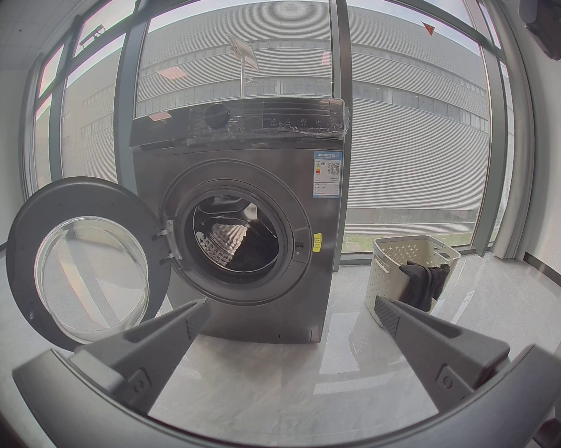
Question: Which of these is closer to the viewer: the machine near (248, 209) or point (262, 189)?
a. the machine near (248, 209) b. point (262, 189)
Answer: b

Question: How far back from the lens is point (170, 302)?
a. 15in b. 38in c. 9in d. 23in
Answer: d

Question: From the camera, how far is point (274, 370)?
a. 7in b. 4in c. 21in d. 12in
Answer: c

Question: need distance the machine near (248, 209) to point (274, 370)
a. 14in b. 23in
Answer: b

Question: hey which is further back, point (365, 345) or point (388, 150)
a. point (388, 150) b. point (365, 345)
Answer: a

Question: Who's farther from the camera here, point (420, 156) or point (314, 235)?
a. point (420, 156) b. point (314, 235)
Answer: a

